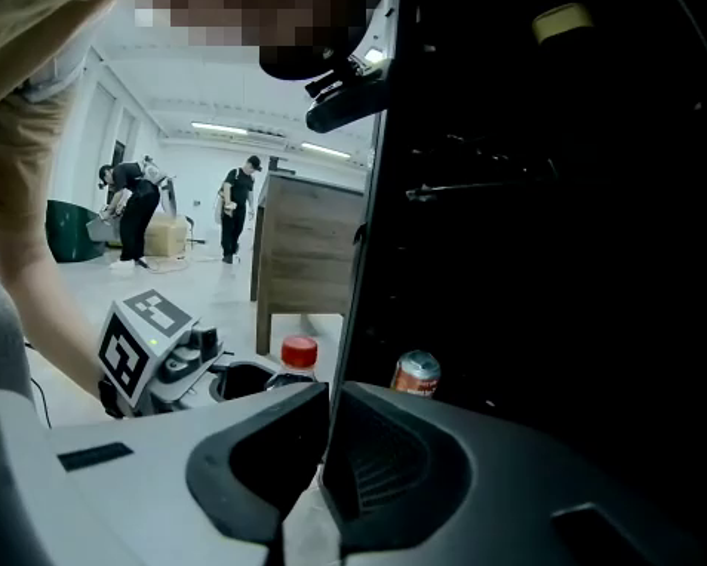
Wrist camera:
Say whether pixel (203, 126) sits closer to the lens than pixel (200, 205) does. Answer: yes
How far into the scene is pixel (193, 134), counting from the camera? Give it in feet. Answer: 12.6 ft
Is it the case that pixel (301, 101) lies farther from the camera than pixel (294, 154)? Answer: no
From this vantage point, how far off is pixel (326, 145)? Give it in feet. Answer: 14.1 ft
What's the depth to pixel (220, 107)? Give it in feet. Answer: 10.4 ft
